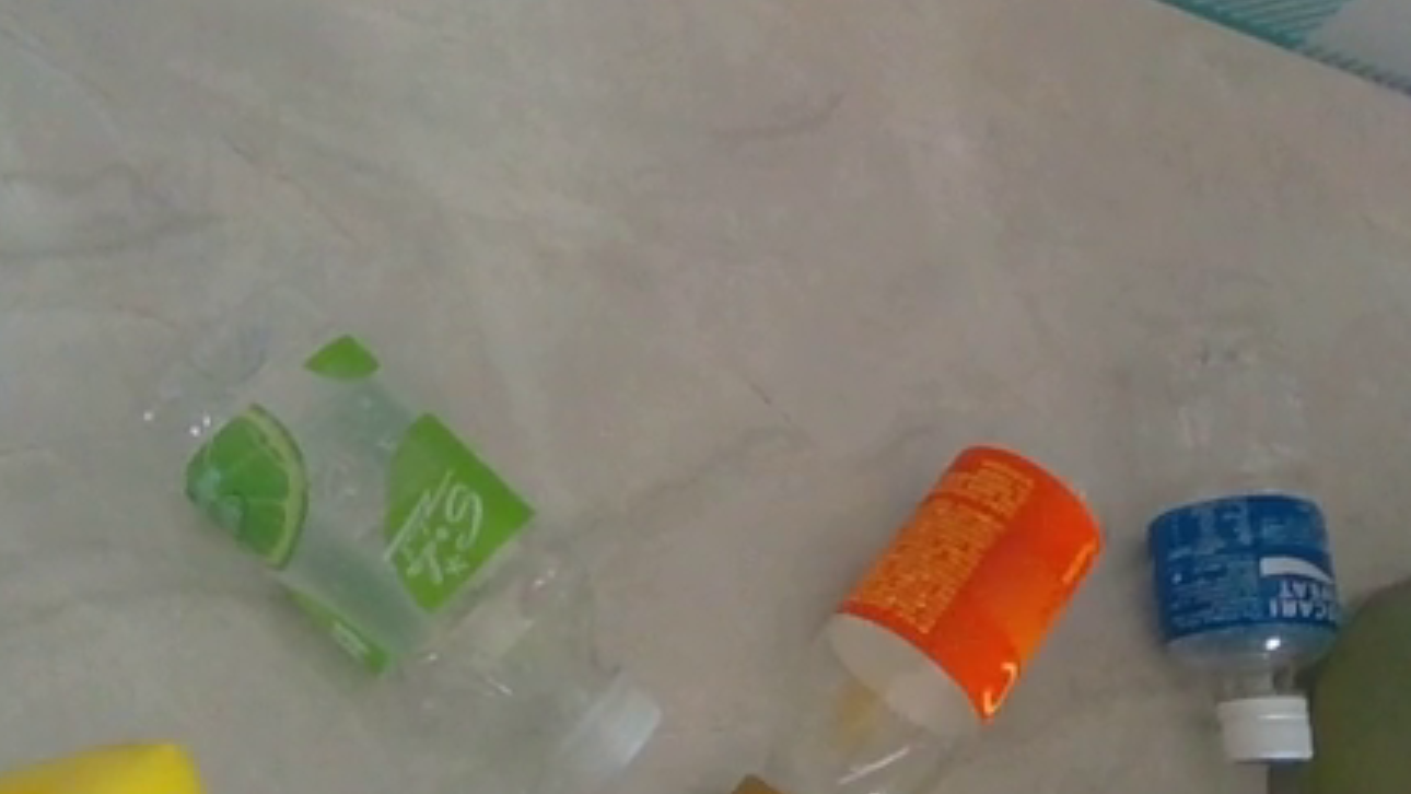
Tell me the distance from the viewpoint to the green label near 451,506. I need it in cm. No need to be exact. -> 34 centimetres
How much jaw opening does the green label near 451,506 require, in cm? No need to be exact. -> 3 centimetres
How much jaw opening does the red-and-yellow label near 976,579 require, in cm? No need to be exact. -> 5 centimetres
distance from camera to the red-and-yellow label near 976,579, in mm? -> 397 millimetres
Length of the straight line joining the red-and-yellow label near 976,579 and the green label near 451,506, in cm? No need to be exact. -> 16 centimetres
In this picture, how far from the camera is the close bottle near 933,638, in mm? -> 385 millimetres
